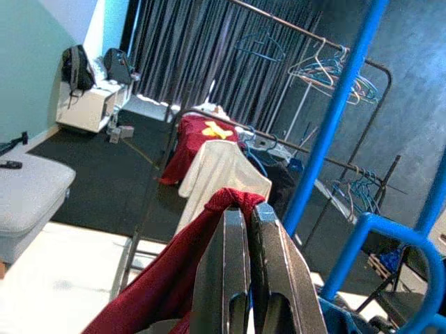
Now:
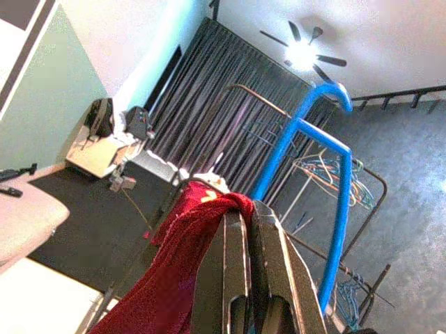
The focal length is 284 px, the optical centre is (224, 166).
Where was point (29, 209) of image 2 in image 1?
[33, 177]
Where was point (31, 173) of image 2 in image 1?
[25, 142]
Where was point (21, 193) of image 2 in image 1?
[21, 164]
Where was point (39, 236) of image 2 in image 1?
[52, 200]
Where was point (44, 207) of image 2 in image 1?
[47, 172]
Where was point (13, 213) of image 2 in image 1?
[19, 185]
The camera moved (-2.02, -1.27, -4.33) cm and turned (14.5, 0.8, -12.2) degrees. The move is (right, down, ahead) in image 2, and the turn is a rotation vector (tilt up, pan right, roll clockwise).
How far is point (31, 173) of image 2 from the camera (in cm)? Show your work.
Match in image 1: (25, 142)
Lens distortion: small
With the camera's turn undone = (25, 142) rotated by (-14.5, -0.8, 12.2) degrees = (23, 172)
Shift in x = 23 - 31 = -8 px, too small to triangulate
Depth ≈ 148.0 cm
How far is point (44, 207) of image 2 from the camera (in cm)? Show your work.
Match in image 1: (47, 172)
Lens distortion: small
With the camera's turn undone = (47, 172) rotated by (-14.5, -0.8, 12.2) degrees = (33, 206)
Shift in x = 33 - 44 = -11 px
Pixels from centre = 33 - 224 = -191 px
Depth = (focal length · move right - pixels from centre · move ahead) / shift = (284 · (-2.02) - (-191) · (-4.33)) / (-11) = (-573.68 - 827.03) / (-11) = -1400.71 / (-11) = 127.3 cm
